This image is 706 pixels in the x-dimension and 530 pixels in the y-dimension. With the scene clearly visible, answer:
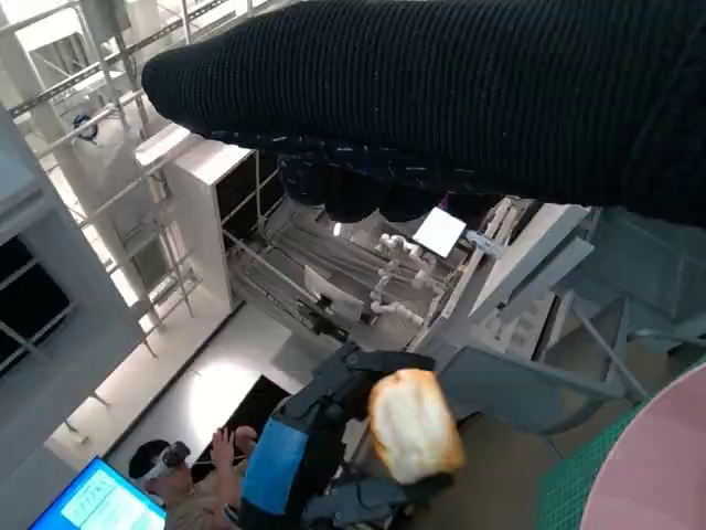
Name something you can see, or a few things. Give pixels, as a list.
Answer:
- person [182,474]
- blue screen [94,504]

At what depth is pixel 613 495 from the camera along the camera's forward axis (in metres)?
0.301

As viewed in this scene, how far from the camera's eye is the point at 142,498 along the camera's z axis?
2643 millimetres

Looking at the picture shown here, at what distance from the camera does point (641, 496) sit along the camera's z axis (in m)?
0.302

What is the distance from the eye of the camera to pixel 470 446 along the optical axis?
11.332ft

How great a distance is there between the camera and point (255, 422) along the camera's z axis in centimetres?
386.8

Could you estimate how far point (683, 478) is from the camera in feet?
0.984
